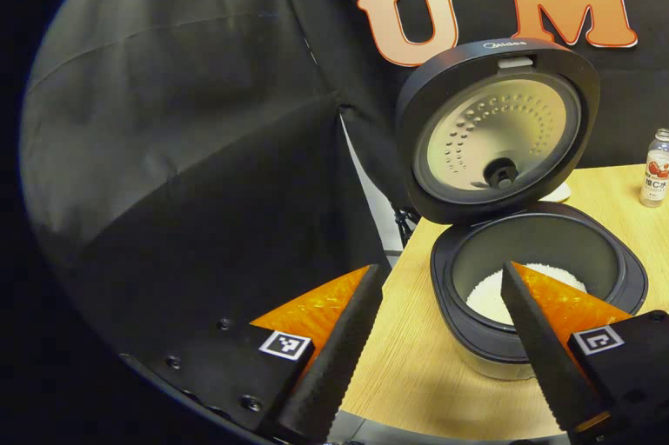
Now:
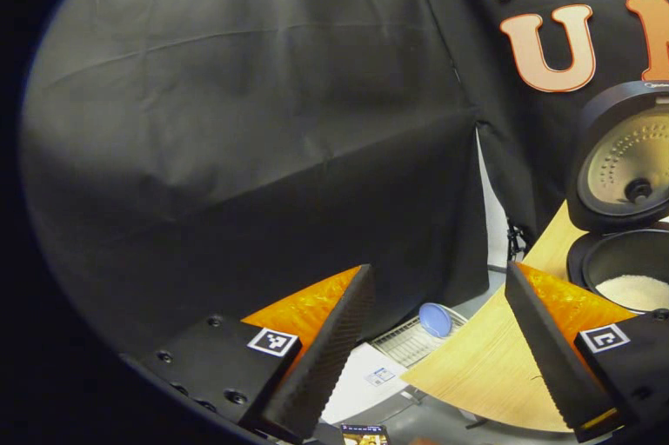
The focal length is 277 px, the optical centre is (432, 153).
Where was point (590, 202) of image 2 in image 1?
[438, 192]
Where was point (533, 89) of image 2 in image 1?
[393, 64]
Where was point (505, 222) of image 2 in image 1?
[389, 206]
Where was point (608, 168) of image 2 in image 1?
[454, 150]
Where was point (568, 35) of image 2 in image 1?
[429, 4]
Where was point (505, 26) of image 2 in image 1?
[362, 2]
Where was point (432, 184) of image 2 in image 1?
[298, 182]
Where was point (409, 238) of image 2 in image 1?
[288, 243]
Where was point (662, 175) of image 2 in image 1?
[528, 152]
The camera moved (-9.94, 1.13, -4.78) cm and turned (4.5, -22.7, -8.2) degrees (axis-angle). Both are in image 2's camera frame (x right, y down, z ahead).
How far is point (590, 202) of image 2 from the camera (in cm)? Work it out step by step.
In image 1: (438, 192)
Lens distortion: too large to triangulate
Estimated depth ≈ 34.6 cm
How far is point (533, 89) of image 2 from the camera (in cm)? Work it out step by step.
In image 1: (393, 64)
Lens distortion: too large to triangulate
Estimated depth ≈ 90.6 cm
